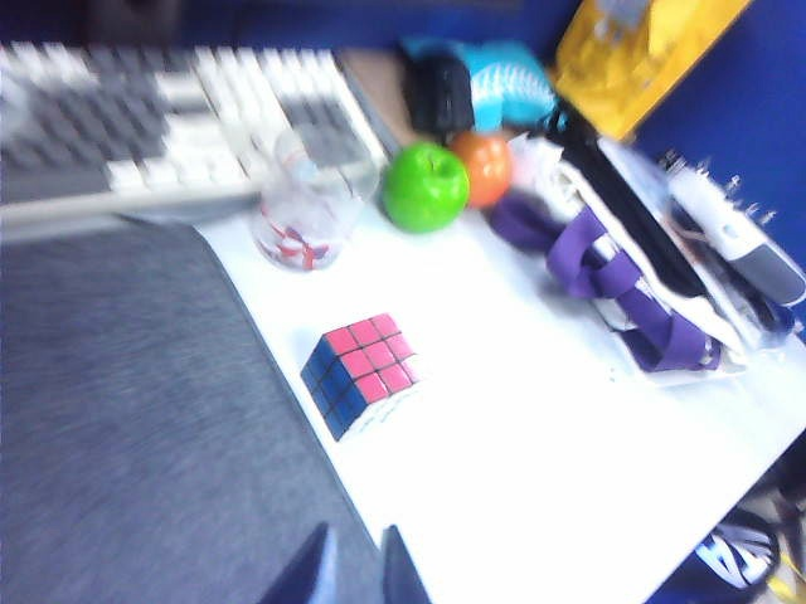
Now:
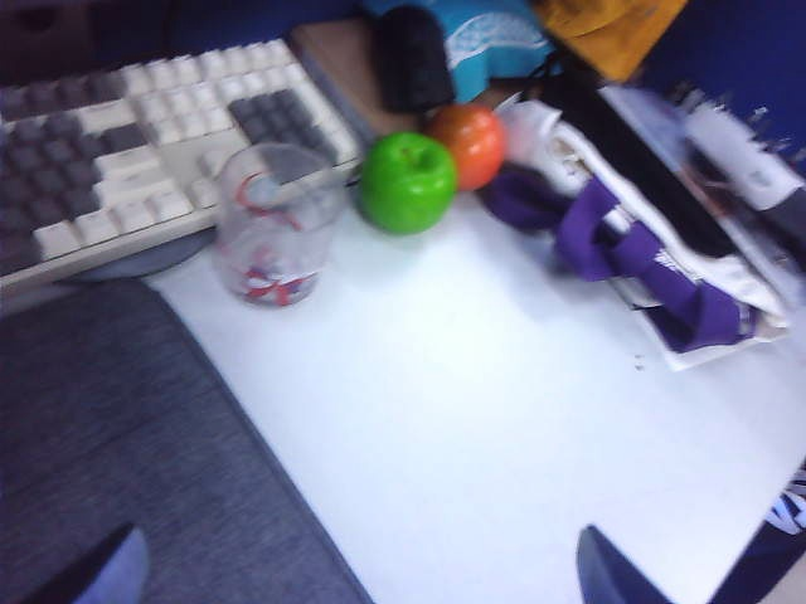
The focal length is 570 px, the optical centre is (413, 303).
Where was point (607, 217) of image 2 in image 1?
[595, 242]
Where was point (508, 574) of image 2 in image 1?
[482, 527]
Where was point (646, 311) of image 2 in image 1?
[623, 334]
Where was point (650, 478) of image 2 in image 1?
[614, 472]
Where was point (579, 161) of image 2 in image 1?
[576, 192]
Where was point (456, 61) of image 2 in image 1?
[477, 96]
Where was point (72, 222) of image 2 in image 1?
[140, 162]
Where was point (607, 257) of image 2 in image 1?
[592, 278]
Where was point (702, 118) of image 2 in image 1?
[684, 180]
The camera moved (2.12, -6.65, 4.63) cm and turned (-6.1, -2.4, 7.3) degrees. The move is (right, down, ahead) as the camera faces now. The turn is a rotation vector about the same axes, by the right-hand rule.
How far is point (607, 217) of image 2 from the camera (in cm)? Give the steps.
Match in image 1: (595, 242)
Lens distortion: small
Corrected for the turn = (595, 242) rotated by (6.1, 2.4, -7.3) degrees = (612, 153)
Parallax in y = 153 - 217 = -64 px
Pixels from centre = 153 - 303 = -150 px
Depth = (focal length * move down - pixels from centre * move ahead) / parallax = (570 * (-6.65) - (-150) * 4.63) / (-64) = (-3790.5 - (-694.5)) / (-64) = -3096 / (-64) = 48.4 cm
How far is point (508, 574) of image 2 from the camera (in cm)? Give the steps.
Match in image 1: (482, 527)
Lens distortion: small
Corrected for the turn = (482, 527) rotated by (6.1, 2.4, -7.3) degrees = (527, 449)
Parallax in y = 449 - 574 = -125 px
Pixels from centre = 449 - 303 = 146 px
Depth = (focal length * move down - pixels from centre * move ahead) / parallax = (570 * (-6.65) - 146 * 4.63) / (-125) = (-3790.5 - 675.98) / (-125) = -4466.48 / (-125) = 35.7 cm
